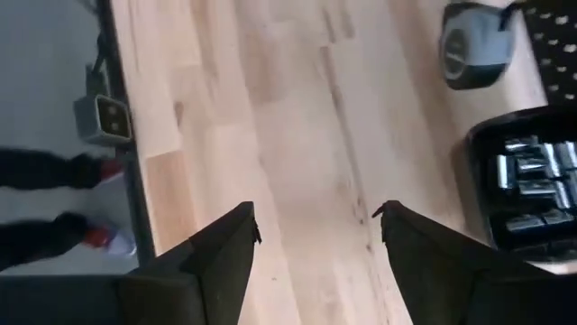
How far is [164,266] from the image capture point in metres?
0.060

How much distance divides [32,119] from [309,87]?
1.389 metres

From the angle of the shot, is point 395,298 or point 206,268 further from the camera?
point 395,298

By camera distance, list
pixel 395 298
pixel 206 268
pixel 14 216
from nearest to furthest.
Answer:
pixel 206 268 → pixel 395 298 → pixel 14 216

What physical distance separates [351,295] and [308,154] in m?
0.153

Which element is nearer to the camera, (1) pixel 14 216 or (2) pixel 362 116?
(2) pixel 362 116

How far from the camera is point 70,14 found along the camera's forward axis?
0.377 metres

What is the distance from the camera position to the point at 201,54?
0.344 metres

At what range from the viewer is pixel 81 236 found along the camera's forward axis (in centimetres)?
110.0

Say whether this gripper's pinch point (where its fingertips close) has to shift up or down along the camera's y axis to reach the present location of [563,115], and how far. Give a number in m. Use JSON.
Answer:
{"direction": "up", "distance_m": 0.052}

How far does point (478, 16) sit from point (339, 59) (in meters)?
0.149

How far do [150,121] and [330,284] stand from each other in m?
0.274

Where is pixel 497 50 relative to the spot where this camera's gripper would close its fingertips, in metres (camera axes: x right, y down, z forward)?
(0.127, -0.095, 0.087)

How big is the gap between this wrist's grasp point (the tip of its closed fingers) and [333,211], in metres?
0.207

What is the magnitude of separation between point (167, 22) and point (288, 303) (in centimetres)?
35.5

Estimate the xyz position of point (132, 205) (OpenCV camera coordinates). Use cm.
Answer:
(-18.6, 4.9, 33.3)

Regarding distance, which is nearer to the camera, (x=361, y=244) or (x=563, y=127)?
(x=563, y=127)

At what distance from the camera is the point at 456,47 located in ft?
0.724

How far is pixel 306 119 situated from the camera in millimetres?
323

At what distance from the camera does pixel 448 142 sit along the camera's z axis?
306mm

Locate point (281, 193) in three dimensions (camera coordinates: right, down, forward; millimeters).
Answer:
(-13, 33, 318)

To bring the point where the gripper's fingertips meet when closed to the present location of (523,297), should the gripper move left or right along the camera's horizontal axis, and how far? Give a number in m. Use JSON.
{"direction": "right", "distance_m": 0.027}

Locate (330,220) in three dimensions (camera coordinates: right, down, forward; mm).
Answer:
(39, 61, 310)

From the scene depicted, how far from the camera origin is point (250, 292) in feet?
1.022

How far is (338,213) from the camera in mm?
310

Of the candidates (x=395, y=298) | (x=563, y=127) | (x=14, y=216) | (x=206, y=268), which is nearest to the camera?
(x=206, y=268)

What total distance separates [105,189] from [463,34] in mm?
1341
